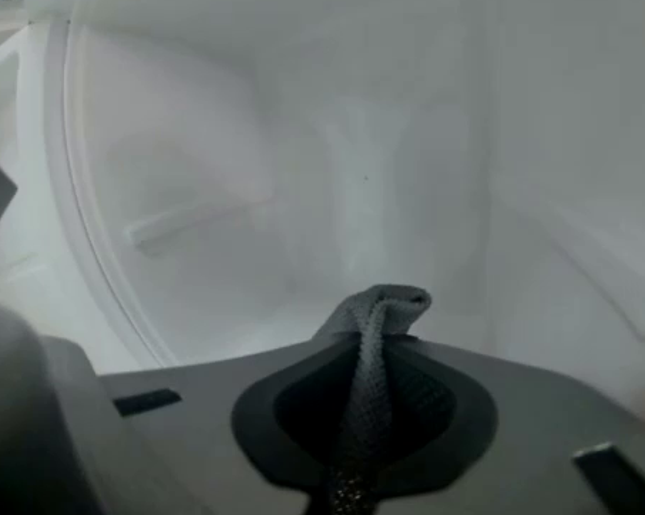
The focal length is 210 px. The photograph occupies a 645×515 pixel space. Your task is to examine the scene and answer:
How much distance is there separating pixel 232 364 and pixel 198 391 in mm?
17

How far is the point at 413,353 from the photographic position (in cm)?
7.8

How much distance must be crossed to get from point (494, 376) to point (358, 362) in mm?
57

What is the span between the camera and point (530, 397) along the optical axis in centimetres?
3.8

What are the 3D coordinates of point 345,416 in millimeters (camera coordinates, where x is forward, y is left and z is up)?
(89, -7, -73)

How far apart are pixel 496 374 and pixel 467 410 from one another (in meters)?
0.021

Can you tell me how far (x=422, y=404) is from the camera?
0.222ft

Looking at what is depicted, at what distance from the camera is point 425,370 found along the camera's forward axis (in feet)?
0.216

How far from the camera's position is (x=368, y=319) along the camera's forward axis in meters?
0.104

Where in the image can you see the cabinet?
(524, 121)

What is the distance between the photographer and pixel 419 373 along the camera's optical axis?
0.221ft

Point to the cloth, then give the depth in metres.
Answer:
(379, 309), 0.106 metres

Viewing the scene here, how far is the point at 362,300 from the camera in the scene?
113 mm

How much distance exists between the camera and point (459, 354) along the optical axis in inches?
2.77

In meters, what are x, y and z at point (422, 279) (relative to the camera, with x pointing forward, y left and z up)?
(0.185, -0.091, -0.022)
